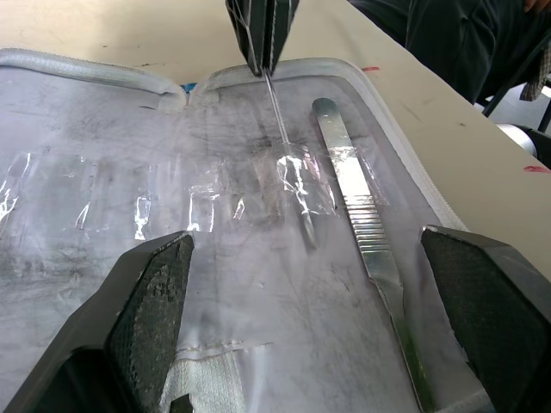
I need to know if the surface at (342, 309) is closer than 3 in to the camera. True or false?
false
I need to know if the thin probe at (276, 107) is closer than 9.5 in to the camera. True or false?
true
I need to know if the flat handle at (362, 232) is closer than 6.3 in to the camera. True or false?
true
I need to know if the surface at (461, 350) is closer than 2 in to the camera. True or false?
false
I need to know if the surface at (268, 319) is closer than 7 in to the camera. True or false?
true
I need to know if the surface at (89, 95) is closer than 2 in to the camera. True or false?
false
